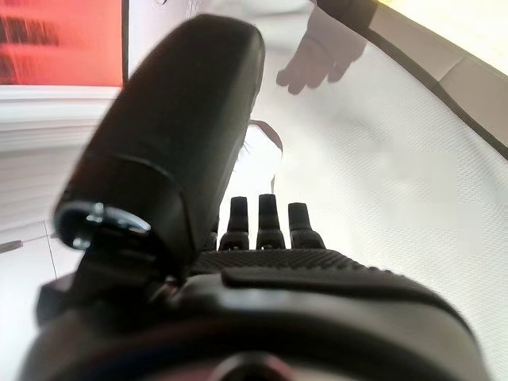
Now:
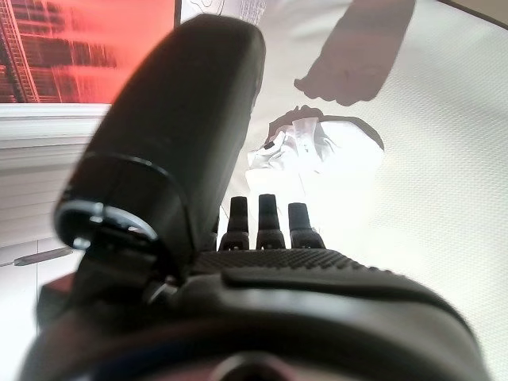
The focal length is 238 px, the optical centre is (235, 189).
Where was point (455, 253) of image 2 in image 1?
[326, 232]
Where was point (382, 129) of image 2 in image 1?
[285, 135]
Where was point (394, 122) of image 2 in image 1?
[293, 129]
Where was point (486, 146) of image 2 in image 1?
[350, 152]
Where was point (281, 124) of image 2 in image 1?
hidden
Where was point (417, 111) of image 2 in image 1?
[308, 121]
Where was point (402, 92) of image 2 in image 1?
[300, 104]
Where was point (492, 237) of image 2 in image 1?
[348, 220]
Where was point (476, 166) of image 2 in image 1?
[342, 167]
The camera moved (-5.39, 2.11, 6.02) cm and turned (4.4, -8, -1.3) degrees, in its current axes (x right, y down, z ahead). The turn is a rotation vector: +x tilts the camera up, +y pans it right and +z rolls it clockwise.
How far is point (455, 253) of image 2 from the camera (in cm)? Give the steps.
Same point in image 1: (326, 232)
Lens distortion: small
Without the rotation = (326, 232) rotated by (-4.4, 8, 1.3) degrees = (367, 257)
Disparity in x = 367 - 455 = -88 px
Pixels from centre = 367 - 235 = 132 px
Depth = (focal length * move right - pixels from centre * move ahead) / disparity = (238 * (-5.39) - 132 * 6.02) / (-88) = (-1282.82 - 794.64) / (-88) = -2077.46 / (-88) = 23.6 cm
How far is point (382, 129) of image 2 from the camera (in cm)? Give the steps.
Same point in image 1: (285, 135)
Lens distortion: small
Without the rotation = (285, 135) rotated by (-4.4, 8, 1.3) degrees = (321, 154)
Disparity in x = 321 - 382 = -61 px
Pixels from centre = 321 - 235 = 86 px
Depth = (focal length * move right - pixels from centre * move ahead) / disparity = (238 * (-5.39) - 86 * 6.02) / (-61) = (-1282.82 - 517.72) / (-61) = -1800.54 / (-61) = 29.5 cm
